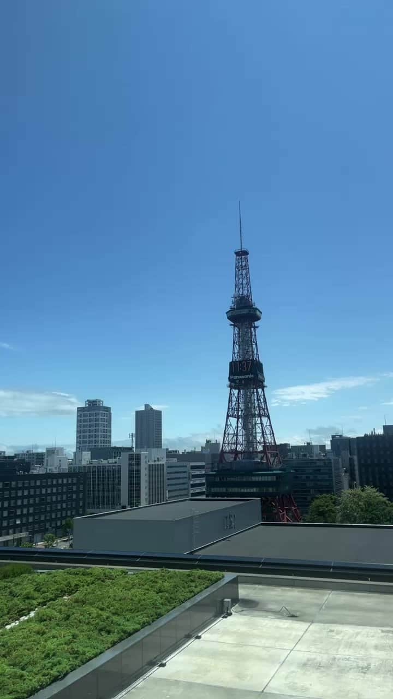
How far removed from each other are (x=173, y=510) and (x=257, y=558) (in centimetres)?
3005

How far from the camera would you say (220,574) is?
2488cm

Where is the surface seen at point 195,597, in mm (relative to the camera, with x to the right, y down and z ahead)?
(-35, 10547, 21016)

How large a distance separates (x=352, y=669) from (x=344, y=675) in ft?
1.75

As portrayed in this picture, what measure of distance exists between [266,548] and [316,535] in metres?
7.51

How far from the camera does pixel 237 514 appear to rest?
58.3m

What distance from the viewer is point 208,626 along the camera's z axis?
20500 millimetres

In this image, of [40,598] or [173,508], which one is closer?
[40,598]

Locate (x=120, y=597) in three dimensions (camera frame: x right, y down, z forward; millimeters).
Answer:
(-3218, 10461, 20844)

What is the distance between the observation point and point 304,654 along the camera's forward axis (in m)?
17.3

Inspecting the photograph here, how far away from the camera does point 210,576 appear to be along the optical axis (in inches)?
954

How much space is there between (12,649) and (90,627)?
106 inches

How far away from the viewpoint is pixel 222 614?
22000 mm

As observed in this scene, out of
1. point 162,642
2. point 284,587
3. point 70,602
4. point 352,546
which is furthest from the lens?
point 352,546

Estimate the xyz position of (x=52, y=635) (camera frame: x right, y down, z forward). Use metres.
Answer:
(-4.79, 9.49, 16.38)

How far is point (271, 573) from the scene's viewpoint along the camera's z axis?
90.1ft

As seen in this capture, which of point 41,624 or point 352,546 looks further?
point 352,546

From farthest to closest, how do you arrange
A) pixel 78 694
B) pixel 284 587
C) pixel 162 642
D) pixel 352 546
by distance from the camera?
1. pixel 352 546
2. pixel 284 587
3. pixel 162 642
4. pixel 78 694

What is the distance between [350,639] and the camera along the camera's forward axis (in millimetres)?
18578

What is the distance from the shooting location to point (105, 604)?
65.1 ft

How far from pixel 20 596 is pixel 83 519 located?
27068mm

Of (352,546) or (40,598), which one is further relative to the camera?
(352,546)

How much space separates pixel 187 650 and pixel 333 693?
5.67 meters
